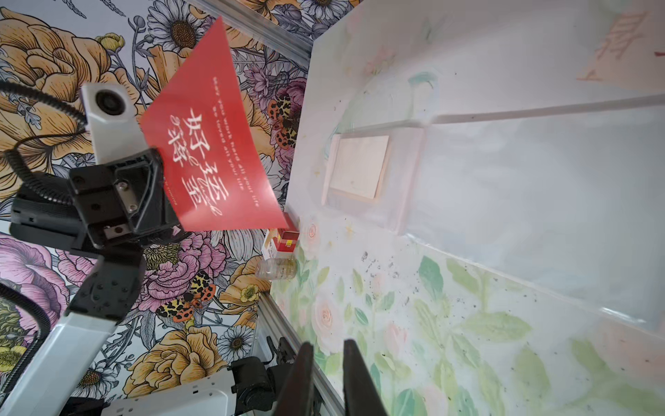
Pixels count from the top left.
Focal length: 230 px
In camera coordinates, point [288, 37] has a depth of 650 mm.
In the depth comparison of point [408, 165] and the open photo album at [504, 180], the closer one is the open photo album at [504, 180].
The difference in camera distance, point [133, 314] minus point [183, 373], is -92 mm.
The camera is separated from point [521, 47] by 243 mm.
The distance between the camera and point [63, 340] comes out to 266 mm.
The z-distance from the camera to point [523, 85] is 238 mm.
